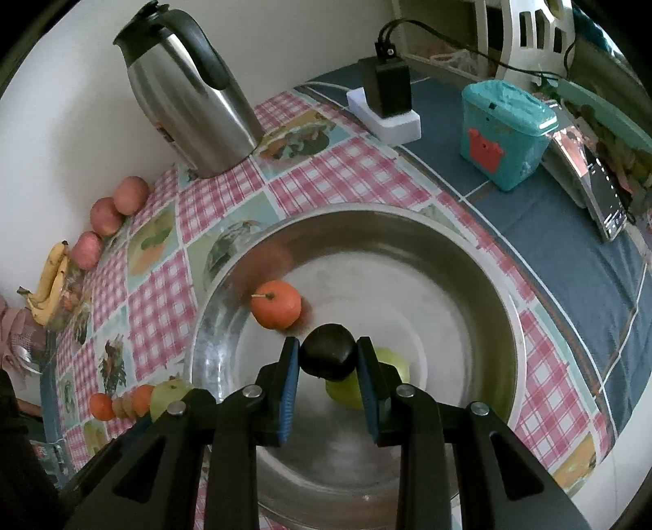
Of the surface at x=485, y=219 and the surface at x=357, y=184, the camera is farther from the surface at x=357, y=184.
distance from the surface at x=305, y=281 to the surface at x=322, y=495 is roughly 6 in
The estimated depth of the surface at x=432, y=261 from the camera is 6 in.
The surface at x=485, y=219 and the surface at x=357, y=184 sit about 5 in from each other.
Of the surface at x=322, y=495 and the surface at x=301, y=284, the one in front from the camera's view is the surface at x=322, y=495.
